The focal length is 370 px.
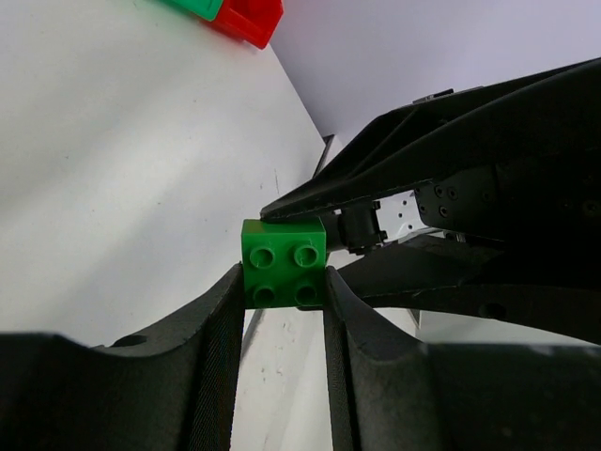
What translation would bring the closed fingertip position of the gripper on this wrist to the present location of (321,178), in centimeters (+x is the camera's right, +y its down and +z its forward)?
(1.5, -3.9, 0.9)

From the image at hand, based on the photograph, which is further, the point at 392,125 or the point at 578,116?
the point at 392,125

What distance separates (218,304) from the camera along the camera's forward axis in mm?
99

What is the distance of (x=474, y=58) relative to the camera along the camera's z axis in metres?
0.653

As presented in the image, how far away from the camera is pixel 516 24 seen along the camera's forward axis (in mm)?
601

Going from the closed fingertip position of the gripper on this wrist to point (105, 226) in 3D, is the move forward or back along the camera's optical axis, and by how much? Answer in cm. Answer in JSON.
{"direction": "forward", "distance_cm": 19.9}

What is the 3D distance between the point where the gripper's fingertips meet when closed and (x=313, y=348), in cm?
49.8

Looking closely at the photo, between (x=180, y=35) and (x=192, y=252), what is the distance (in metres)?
0.295

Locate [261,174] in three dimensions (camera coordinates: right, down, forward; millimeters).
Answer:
(-60, -85, 582)

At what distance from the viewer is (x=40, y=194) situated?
0.306 metres

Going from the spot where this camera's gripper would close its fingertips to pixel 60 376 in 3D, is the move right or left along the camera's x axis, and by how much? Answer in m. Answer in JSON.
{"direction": "left", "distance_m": 0.020}

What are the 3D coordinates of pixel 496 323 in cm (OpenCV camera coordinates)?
(67.8, 33.0, 125.4)

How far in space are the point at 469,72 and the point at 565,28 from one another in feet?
0.487

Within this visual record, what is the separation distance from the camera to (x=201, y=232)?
0.450m

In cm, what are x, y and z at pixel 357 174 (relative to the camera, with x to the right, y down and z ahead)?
(2.3, -2.1, 14.3)

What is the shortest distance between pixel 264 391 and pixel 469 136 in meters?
0.451

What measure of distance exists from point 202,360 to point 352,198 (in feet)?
0.256

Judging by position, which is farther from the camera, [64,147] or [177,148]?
[177,148]

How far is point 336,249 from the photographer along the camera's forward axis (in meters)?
0.631

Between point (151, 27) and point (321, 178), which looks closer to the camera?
point (321, 178)

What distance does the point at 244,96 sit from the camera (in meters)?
0.585

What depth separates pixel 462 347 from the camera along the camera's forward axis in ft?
0.112

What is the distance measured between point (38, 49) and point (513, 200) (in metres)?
0.399

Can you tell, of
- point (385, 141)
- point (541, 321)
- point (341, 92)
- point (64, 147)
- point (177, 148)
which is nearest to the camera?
point (541, 321)

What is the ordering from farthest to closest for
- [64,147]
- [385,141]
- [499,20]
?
1. [499,20]
2. [64,147]
3. [385,141]

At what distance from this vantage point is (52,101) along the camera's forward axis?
12.96 inches

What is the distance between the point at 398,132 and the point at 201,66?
0.447 meters
